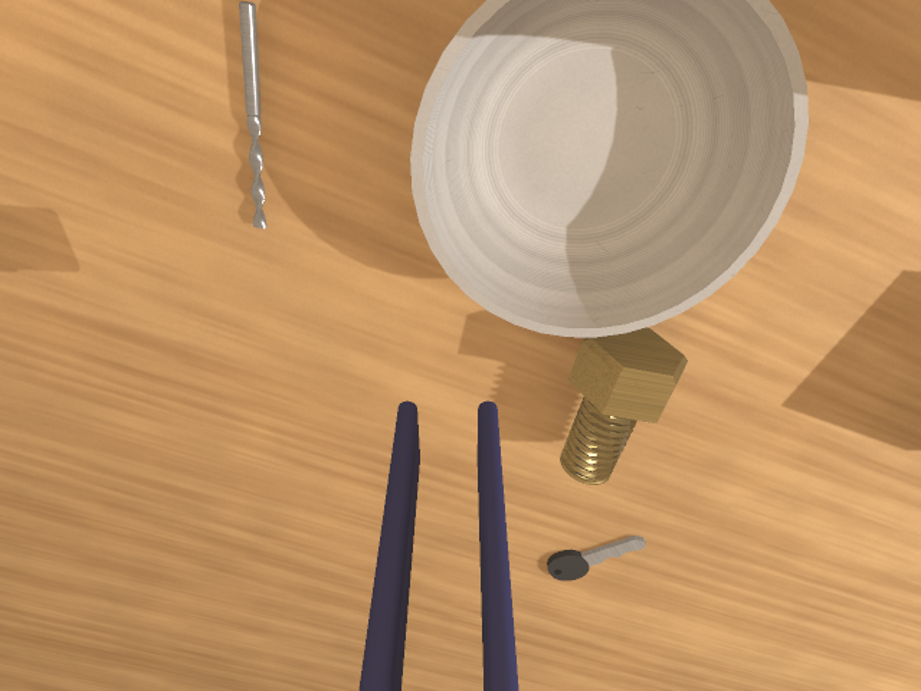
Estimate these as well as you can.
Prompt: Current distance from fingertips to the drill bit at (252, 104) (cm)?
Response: approx. 11 cm

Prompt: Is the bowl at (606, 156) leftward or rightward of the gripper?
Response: right

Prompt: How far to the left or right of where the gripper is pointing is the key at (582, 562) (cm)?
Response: right by 6 cm

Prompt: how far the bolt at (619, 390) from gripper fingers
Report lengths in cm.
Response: approx. 7 cm

